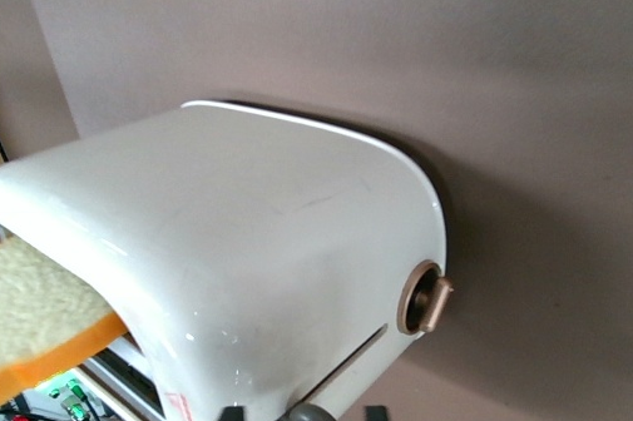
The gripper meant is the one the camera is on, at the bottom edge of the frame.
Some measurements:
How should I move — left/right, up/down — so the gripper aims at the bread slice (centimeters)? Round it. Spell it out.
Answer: left fourteen centimetres, then up two centimetres
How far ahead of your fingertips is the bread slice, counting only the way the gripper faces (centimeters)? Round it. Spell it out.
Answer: six centimetres
